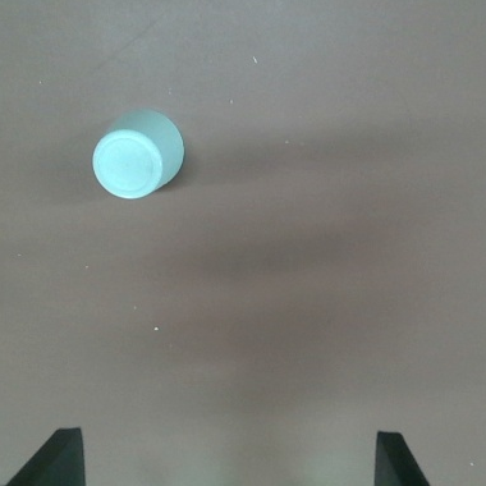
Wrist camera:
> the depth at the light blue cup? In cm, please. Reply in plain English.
The light blue cup appears at a camera distance of 40cm.
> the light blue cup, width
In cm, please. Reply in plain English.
To grasp the light blue cup, the gripper must open about 6cm.
